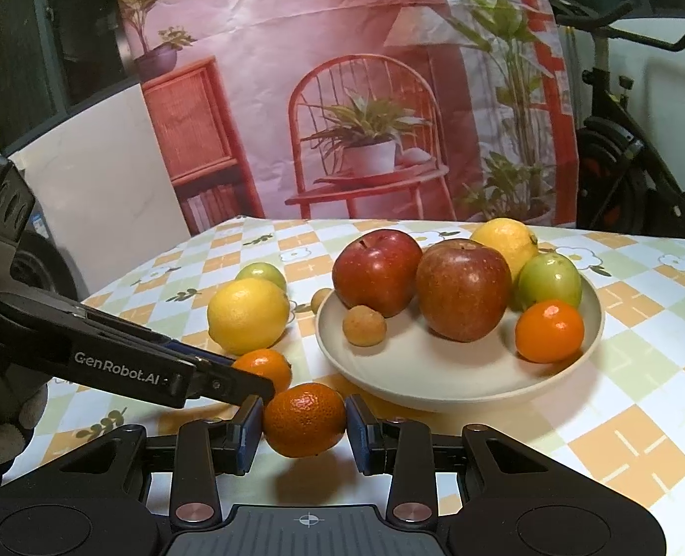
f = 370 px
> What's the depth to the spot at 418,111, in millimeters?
Close to 911 mm.
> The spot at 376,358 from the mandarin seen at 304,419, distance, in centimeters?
About 11.3 cm, straight-line.
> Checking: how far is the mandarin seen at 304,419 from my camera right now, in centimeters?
12.5 cm from the camera.
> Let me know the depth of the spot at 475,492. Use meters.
The depth is 0.066 m.
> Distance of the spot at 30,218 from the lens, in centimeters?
Estimated at 99.0 cm.
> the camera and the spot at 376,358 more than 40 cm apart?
No
